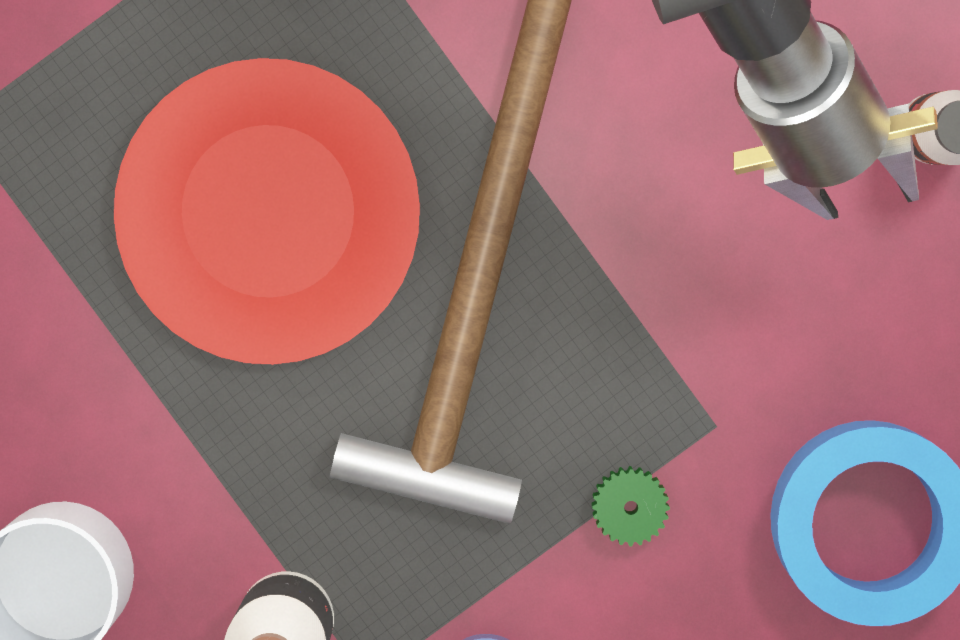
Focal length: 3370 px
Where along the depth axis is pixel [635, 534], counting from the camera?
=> The camera is 6.5 feet from pixel [635, 534].
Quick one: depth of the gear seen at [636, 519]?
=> Approximately 6.5 feet.
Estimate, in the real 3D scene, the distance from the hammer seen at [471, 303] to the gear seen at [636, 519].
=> I get 0.5 feet.
